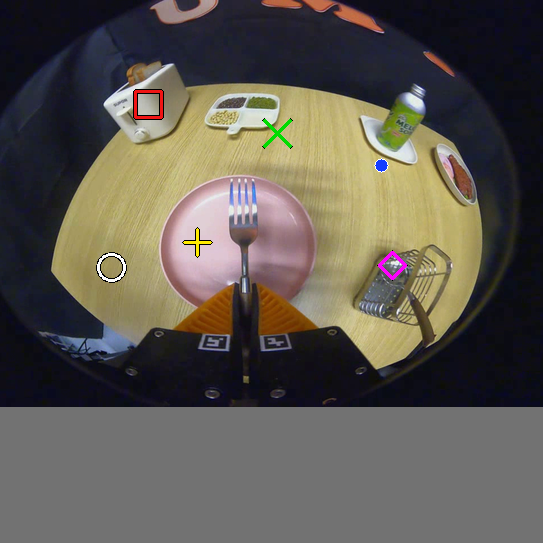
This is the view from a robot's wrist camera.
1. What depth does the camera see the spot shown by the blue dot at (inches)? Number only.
12.0
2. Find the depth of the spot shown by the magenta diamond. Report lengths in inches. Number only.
7.2
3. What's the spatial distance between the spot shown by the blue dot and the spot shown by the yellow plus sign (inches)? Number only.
14.0
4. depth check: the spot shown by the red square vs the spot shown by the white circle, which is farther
spot shown by the red square
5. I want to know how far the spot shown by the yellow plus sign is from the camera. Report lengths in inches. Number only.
9.2
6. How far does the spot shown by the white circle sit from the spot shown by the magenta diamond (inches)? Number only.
17.1
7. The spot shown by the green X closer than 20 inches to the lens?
yes
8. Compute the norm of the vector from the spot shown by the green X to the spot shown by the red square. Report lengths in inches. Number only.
10.5
